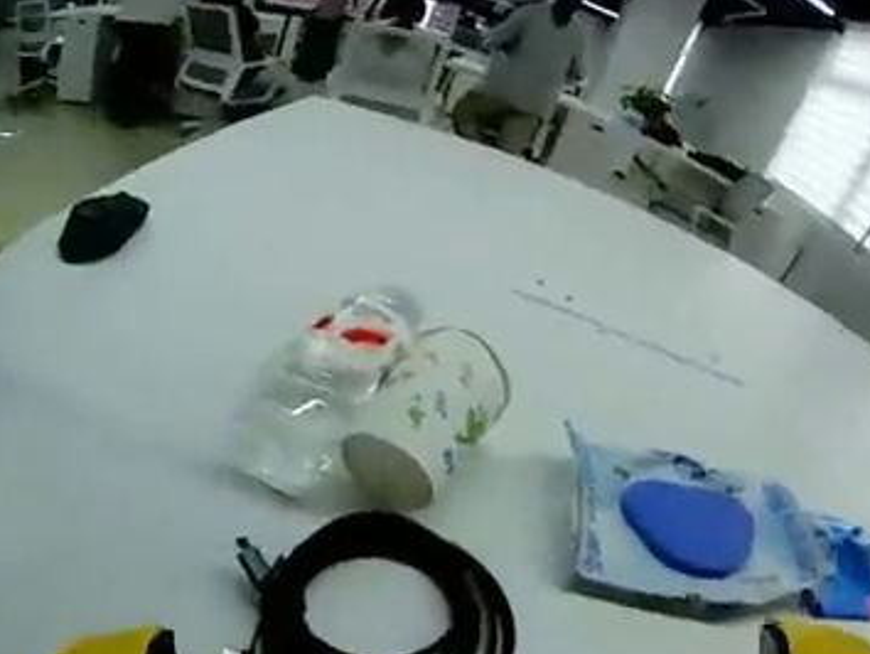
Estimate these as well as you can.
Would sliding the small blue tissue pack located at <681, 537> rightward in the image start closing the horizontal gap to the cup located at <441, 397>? No
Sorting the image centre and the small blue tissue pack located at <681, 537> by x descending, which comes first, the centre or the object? The object
